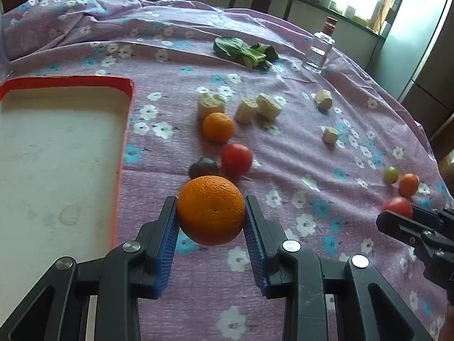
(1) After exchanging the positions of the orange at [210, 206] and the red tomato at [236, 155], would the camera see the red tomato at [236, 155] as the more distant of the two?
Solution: no
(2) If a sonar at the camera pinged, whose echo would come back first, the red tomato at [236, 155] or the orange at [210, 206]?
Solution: the orange
